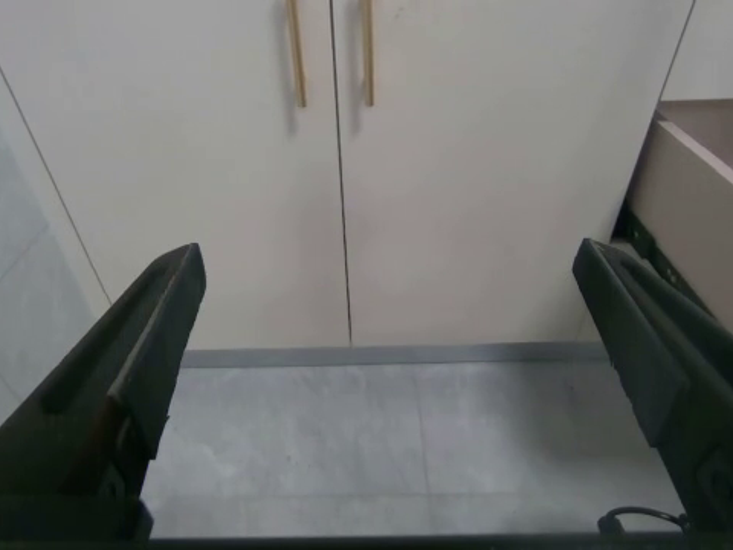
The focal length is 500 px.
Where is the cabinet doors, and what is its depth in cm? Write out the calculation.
Location: (481, 153)
Edges: (342, 171), (631, 171)
Apparent span = 631 - 342 = 289 px
Actual span ≈ 40.5 cm
Distance = focal length × actual span / apparent span = 500 × 40.5 / 289 = 70.1 cm
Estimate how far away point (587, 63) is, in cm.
58.9
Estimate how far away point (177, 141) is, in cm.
66.9
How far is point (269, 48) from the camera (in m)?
0.581
